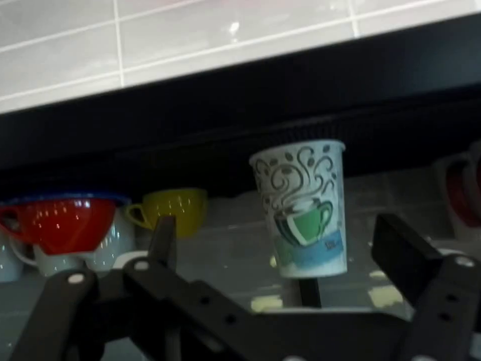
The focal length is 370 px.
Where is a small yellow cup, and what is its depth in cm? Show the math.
Position in the image: (184, 208)
Endpoints: (125, 212), (206, 212)
Size in pixels = 206 - 125 = 81 px
Physical size ≈ 11.3 cm
Depth = focal length × physical size / size in pixels = 370 × 11.3 / 81 = 51.6 cm
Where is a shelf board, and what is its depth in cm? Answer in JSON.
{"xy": [184, 118], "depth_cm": 26.3}
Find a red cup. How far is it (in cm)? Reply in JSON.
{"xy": [65, 226], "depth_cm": 34.5}
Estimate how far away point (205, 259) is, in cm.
58.5
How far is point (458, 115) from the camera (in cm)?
27.3
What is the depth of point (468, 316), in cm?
8.4
